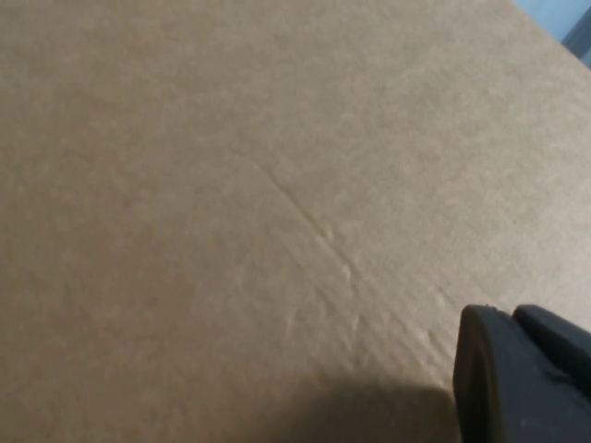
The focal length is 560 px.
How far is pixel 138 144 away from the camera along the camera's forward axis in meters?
0.162

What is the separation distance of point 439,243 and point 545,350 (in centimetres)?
8.4

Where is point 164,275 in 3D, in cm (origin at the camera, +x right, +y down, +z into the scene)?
(-3.2, 1.2, 14.2)

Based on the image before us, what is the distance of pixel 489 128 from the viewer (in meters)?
0.216

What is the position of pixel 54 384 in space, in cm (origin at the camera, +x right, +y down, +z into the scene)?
(-5.0, 3.3, 12.1)

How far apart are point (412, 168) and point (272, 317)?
7.9 centimetres

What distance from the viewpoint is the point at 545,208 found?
0.200 meters

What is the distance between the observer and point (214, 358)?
134mm

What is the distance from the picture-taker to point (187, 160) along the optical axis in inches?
6.47

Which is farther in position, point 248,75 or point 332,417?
point 248,75

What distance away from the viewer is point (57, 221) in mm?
141

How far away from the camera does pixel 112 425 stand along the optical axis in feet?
0.393

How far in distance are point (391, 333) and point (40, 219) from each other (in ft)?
0.315

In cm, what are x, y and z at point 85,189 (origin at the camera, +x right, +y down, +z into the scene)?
(-5.4, -1.0, 14.9)

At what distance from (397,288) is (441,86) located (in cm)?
9.9

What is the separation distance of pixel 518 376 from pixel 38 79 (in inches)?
5.86

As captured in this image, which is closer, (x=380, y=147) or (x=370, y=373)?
(x=370, y=373)

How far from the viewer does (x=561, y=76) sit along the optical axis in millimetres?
253

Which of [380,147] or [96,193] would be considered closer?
[96,193]

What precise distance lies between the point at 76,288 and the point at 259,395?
0.165ft

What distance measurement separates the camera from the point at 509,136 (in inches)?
8.54
